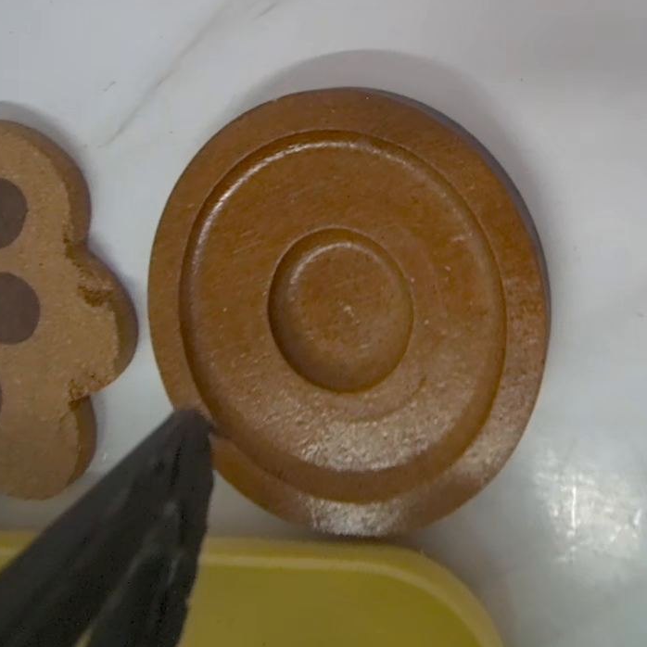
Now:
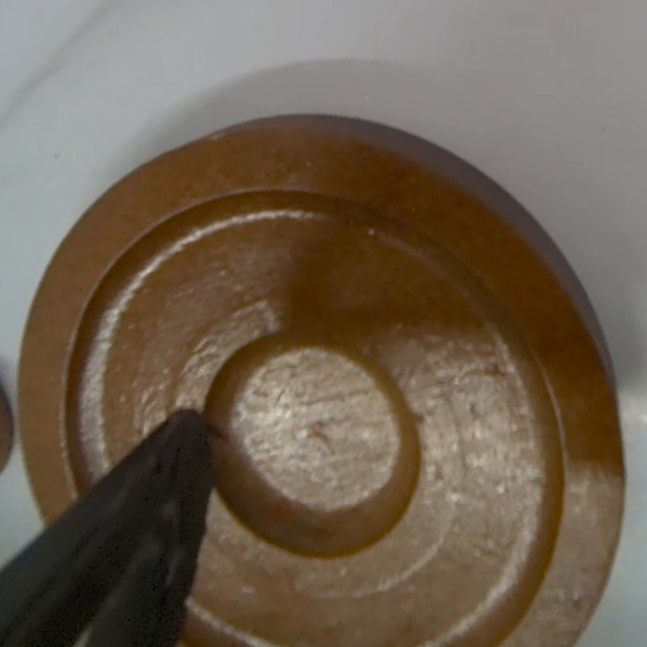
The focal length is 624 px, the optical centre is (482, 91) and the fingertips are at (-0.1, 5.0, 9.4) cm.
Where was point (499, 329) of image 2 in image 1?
[460, 212]
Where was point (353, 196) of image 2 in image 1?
[361, 129]
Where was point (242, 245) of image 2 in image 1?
[293, 169]
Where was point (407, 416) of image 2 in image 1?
[402, 285]
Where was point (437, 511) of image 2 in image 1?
[424, 352]
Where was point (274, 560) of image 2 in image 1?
[317, 396]
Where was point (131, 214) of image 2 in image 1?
[223, 155]
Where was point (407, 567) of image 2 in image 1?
[404, 395]
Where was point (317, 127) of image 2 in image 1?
[337, 90]
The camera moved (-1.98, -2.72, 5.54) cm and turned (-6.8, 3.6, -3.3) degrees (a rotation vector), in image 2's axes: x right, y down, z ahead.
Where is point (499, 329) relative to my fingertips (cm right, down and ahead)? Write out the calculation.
Match in image 1: (460, 212)
Lens distortion: small
Corrected for the turn = (460, 212) rotated by (6.8, -3.6, 3.3) degrees = (416, 134)
Disparity in y = 134 - 329 = -195 px
Pixels from centre = 134 - 91 = 43 px
Depth = (focal length × move down - pixels from centre × move ahead) / disparity = (624 × (-2.72) - 43 × 5.54) / (-195) = (-1697.28 - 238.22) / (-195) = -1935.5 / (-195) = 9.9 cm
Right of the camera ≈ 0.3 cm
Down from the camera ≈ 3.6 cm
Offset = (right, down, depth) - fingertips = (0.3, 3.6, 9.9) - (-0.1, 5.0, 9.4) = (0.4, -1.4, 0.5) cm
Between the fingers? maybe
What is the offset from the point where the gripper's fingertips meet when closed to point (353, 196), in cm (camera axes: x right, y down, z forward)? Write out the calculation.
Match in image 1: (361, 129)
Lens distortion: small
Corrected for the turn = (361, 129) rotated by (6.8, -3.6, 3.3) degrees = (320, 47)
Disparity in y = 47 - 196 = -149 px
Pixels from centre = 47 - 91 = -44 px
Depth = (focal length × move down - pixels from centre × move ahead) / disparity = (624 × (-2.72) - (-44) × 5.54) / (-149) = (-1697.28 - (-243.76)) / (-149) = -1453.52 / (-149) = 9.8 cm
Right of the camera = (x - centre x) × depth / focal length = (353 - 482) × 9.8 / 624 = -2.0 cm
Down from the camera = (y - centre y) × depth / focal length = (196 - 91) × 9.8 / 624 = 1.6 cm
Offset = (right, down, depth) - fingertips = (-2.0, 1.6, 9.8) - (-0.1, 5.0, 9.4) = (-1.9, -3.4, 0.4) cm
Between the fingers? no
